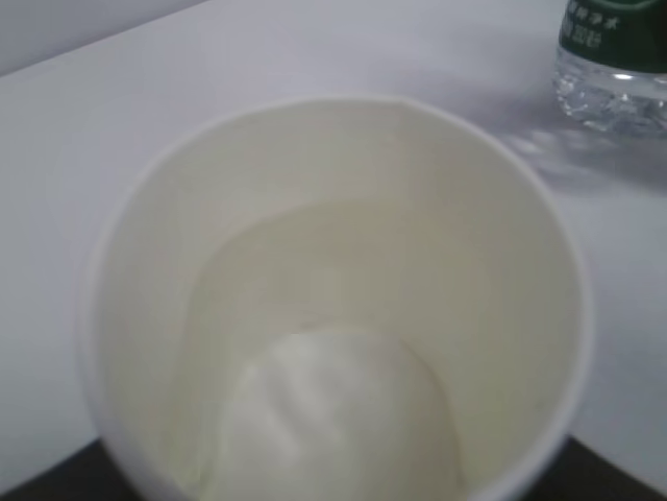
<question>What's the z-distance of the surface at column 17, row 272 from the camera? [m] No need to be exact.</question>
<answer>I'd estimate 0.20m.</answer>
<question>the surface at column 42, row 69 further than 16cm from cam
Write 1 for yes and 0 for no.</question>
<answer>1</answer>
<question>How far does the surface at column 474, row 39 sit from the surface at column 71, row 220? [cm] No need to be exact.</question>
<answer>My estimate is 25cm.</answer>
